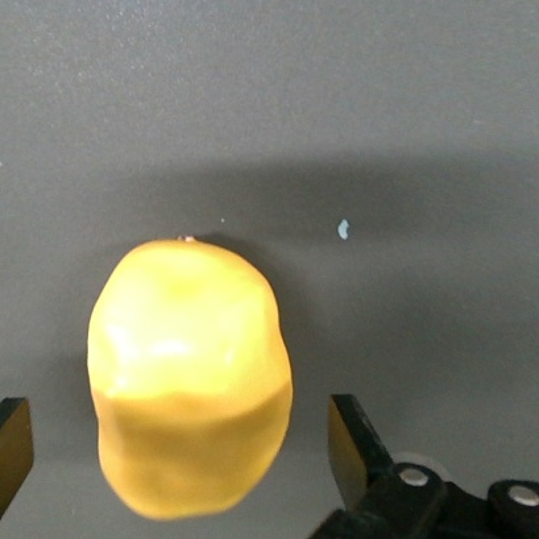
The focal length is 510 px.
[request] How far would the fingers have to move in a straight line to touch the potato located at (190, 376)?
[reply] Around 3.2 centimetres
